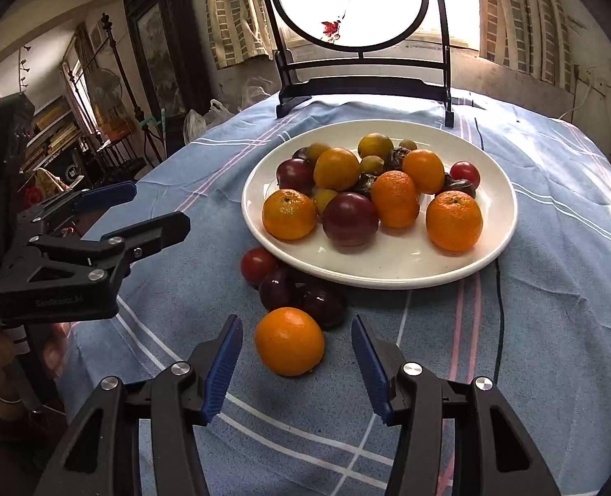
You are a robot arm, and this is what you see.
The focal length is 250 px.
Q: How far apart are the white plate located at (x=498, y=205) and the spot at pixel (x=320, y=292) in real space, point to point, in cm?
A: 17.5cm
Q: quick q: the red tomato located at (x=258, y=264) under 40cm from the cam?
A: yes
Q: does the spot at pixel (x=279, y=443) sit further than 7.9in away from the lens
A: no
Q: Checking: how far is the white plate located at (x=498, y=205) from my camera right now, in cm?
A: 17.3cm
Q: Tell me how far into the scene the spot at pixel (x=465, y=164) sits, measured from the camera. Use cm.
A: 19.8cm
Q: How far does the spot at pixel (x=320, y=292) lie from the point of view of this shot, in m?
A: 0.150m
